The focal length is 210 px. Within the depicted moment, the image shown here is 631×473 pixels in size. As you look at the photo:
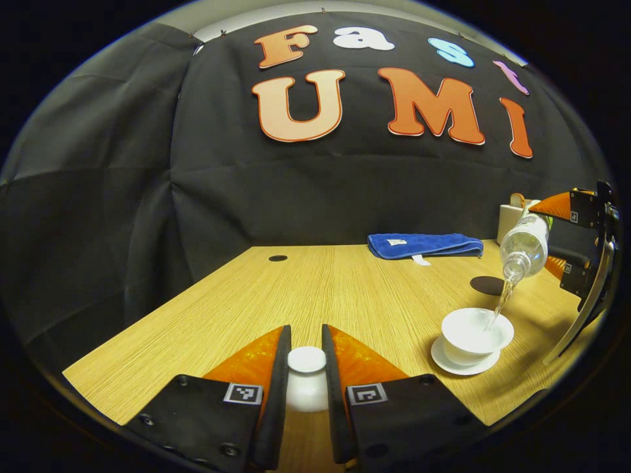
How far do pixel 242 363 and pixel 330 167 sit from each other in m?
0.63

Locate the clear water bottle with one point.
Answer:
(526,244)

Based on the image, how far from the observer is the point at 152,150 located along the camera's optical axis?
1.513 feet

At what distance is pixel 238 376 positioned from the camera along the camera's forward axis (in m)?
0.07

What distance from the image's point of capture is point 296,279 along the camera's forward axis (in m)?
0.45

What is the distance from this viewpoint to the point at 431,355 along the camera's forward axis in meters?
0.18

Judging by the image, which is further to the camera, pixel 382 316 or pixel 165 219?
pixel 165 219

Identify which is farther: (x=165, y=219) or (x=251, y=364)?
(x=165, y=219)

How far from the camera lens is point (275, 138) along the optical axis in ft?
1.97

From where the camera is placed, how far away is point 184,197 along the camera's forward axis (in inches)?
23.99

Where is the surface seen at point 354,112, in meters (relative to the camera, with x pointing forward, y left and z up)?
(0.548, -0.130, 0.446)

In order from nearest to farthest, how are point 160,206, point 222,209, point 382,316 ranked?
1. point 382,316
2. point 160,206
3. point 222,209

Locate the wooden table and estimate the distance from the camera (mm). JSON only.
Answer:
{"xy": [310, 290], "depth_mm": 395}

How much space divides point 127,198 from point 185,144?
0.966 ft

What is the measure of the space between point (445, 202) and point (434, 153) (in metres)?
0.18

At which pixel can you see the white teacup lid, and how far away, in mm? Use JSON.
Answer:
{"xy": [306, 378], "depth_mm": 82}

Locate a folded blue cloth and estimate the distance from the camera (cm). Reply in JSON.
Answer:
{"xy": [424, 244], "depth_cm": 56.6}

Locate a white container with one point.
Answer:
(511, 220)

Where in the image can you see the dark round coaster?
[488, 286]

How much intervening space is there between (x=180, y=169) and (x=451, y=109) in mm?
949

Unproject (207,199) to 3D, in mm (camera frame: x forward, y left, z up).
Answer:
(636, 364, 146)

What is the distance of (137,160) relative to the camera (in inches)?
16.37

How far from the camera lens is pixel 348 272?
18.92 inches
